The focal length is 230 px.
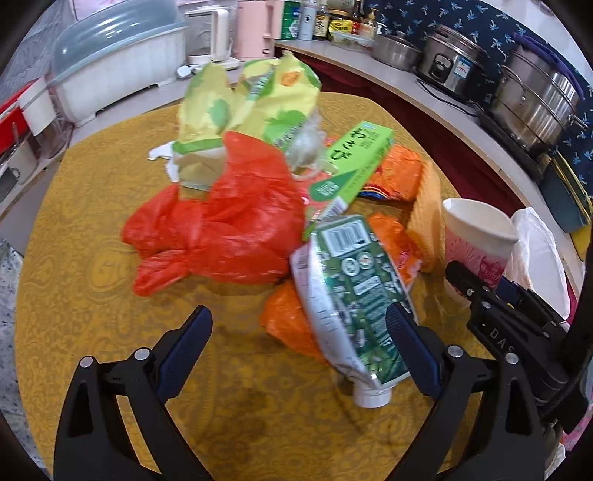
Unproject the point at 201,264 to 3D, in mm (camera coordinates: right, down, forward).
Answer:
(-63, 16, 140)

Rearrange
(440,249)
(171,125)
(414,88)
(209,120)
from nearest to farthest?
(209,120)
(440,249)
(171,125)
(414,88)

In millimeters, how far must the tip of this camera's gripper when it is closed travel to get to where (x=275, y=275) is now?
34

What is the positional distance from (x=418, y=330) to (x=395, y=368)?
0.213 feet

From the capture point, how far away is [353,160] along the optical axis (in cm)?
20.8

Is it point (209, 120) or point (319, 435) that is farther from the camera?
point (209, 120)

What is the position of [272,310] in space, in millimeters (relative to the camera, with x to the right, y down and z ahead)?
(-18, 50, 156)

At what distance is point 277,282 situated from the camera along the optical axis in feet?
0.597

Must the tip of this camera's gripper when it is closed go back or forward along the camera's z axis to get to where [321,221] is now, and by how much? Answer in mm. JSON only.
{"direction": "forward", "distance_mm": 23}

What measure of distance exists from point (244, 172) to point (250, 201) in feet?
0.063

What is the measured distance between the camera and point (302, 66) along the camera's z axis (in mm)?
194

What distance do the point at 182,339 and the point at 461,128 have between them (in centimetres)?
59.8

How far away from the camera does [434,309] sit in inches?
7.21

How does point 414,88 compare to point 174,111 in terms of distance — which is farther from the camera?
point 414,88

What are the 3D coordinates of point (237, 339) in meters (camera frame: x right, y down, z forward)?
(-0.045, 0.075, 0.156)

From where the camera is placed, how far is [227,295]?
0.567 feet

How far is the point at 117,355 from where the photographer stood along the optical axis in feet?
0.423

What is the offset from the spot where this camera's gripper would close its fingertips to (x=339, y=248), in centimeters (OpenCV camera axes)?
(2.8, -2.9, 1.5)

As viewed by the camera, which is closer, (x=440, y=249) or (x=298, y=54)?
(x=440, y=249)

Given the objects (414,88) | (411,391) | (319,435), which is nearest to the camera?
(319,435)

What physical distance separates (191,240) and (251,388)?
0.114m

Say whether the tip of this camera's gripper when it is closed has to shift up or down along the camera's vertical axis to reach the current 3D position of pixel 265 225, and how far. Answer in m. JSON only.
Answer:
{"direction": "up", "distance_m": 0.044}

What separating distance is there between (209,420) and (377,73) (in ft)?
2.505

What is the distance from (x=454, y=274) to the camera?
150mm

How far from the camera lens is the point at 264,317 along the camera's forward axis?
0.522 feet

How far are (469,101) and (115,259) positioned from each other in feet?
3.515

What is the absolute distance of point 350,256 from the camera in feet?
0.481
